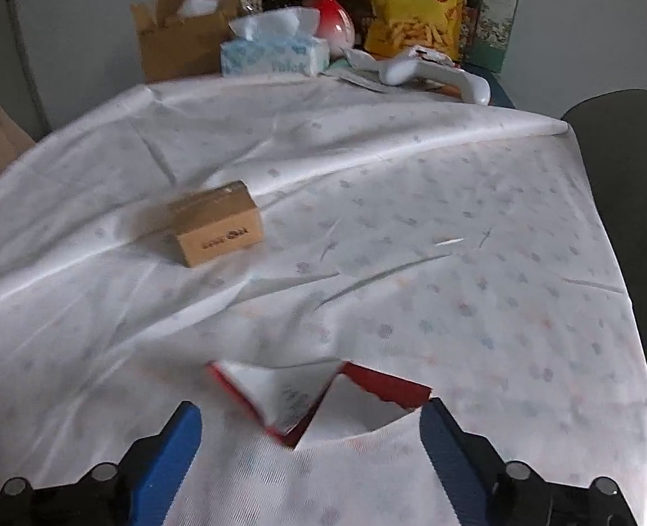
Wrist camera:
Assess if the point at [176, 79] is at a larger distance from the camera than the point at [131, 271].
=> Yep.
How long would a straight line from the point at [131, 271] to the point at [471, 378] be? Reply in plain English.
=> The direct distance between the point at [131, 271] and the point at [471, 378] works out to 19.2 centimetres.
Distance between the point at [320, 422] and the point at [509, 196] please
Reply in plain English.
=> The segment joining the point at [320, 422] and the point at [509, 196] has a length of 23.0 centimetres.
What's the distance to the point at [261, 115] from the camera position? Reply in plain English.
=> The point at [261, 115] lies at roughly 33.0 centimetres from the camera.
What distance is the point at [471, 378] from the camera at? Reply in plain English.
=> The estimated depth of the point at [471, 378] from the camera is 14.0 centimetres.
Work out how far the point at [182, 122] is from the camera's viewpoint. Reply in plain English.
=> Measured from the camera, the point at [182, 122] is 33.1 centimetres away.
Tell me the distance between the camera and the point at [509, 196]. Reply in plain English.
=> The point at [509, 196] lies at roughly 24.9 centimetres from the camera.
What distance is the point at [320, 422] from the camera at? Reply in plain English.
=> The point at [320, 422] is at a depth of 12.4 centimetres.
